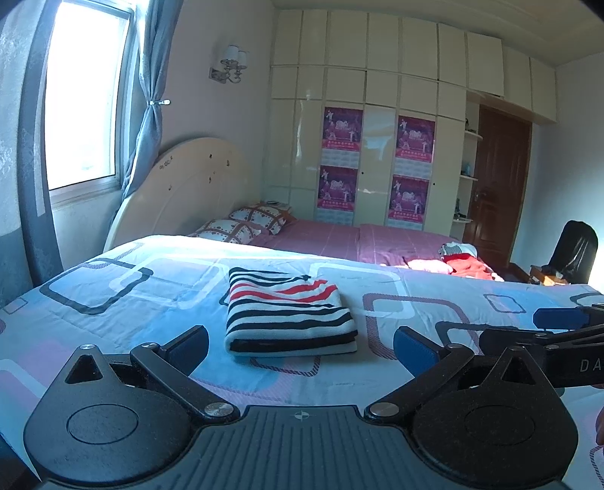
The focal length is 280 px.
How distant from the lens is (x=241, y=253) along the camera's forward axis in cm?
90.3

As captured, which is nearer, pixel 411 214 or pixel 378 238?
pixel 378 238

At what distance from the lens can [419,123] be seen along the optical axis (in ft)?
8.11

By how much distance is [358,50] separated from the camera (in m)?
2.29

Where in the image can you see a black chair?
(574, 253)

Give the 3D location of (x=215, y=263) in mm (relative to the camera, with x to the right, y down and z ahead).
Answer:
(-255, 5, 815)

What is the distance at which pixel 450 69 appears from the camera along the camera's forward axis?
2148mm

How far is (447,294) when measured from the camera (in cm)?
70.6

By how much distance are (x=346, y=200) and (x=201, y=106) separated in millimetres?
1787

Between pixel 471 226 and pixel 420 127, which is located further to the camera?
pixel 471 226

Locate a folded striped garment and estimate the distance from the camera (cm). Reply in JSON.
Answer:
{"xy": [289, 315], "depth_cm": 49.1}

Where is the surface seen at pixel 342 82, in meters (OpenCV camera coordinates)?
(0.409, -1.829, 2.464)

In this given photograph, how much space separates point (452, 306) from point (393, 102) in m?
2.56

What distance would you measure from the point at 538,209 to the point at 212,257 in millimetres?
3759

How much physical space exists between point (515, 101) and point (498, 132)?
0.59 m

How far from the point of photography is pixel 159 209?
1.37 meters

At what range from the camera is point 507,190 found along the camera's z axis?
2903mm

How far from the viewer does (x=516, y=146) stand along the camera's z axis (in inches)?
104.50

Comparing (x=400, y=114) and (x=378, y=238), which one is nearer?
(x=378, y=238)

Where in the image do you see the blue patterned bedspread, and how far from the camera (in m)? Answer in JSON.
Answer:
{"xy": [132, 287], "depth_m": 0.629}
